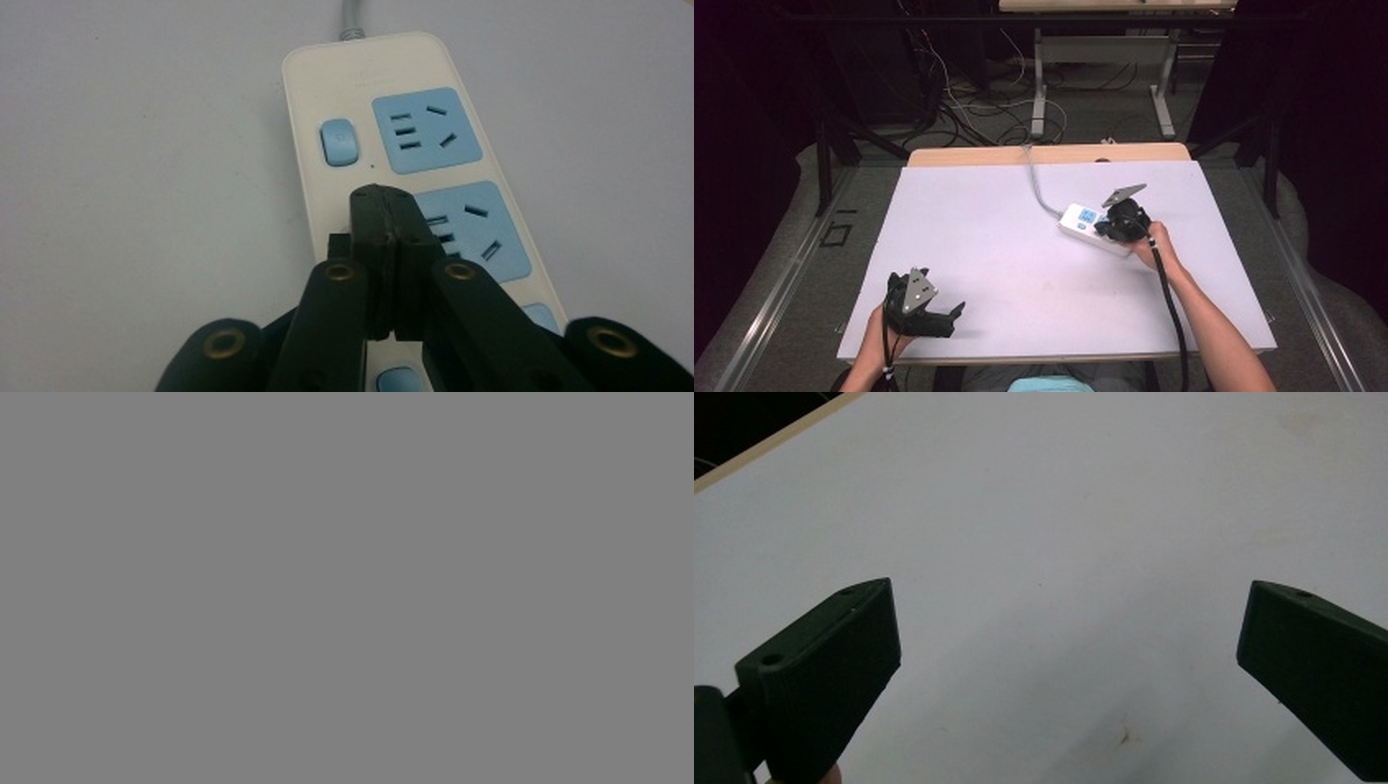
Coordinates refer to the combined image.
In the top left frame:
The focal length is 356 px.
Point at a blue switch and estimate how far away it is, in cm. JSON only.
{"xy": [340, 140], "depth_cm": 12.7}
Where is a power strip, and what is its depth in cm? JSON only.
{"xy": [328, 90], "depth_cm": 13.9}
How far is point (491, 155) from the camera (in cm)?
12.8
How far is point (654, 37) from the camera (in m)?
0.198
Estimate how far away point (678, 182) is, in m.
0.159
